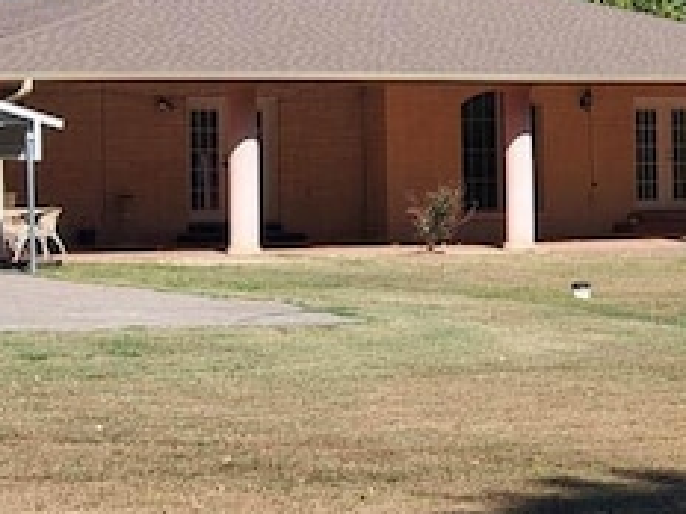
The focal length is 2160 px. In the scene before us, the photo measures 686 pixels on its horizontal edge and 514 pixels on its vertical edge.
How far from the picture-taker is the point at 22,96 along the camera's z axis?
2724 cm

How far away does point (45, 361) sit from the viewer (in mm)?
15814

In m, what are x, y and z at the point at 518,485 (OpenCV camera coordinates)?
(0.84, 1.10, 10.48)

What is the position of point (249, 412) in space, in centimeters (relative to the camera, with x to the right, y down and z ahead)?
(-57, 95, 1323)

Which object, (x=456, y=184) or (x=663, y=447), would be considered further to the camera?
(x=456, y=184)

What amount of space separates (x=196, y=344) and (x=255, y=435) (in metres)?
4.99

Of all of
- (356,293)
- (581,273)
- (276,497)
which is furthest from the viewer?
(581,273)

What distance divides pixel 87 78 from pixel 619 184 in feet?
36.5

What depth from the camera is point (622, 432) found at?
12.6 metres

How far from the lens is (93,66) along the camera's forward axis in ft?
86.9

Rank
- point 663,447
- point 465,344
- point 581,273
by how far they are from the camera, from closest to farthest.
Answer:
point 663,447 < point 465,344 < point 581,273

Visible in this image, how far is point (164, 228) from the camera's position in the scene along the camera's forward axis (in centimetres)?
3127

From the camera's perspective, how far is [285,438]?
12.1m

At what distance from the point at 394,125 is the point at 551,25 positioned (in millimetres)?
2805

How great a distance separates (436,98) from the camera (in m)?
32.4

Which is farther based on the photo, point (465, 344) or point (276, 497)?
point (465, 344)

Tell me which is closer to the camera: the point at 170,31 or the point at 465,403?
the point at 465,403

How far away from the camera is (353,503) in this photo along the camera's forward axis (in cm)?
989

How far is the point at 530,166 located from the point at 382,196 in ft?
8.43

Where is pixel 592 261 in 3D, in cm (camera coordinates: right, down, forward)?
(332, 6, 2904)

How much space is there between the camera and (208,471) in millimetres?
10790

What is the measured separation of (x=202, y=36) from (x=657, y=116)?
927 centimetres

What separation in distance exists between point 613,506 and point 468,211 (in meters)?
23.2
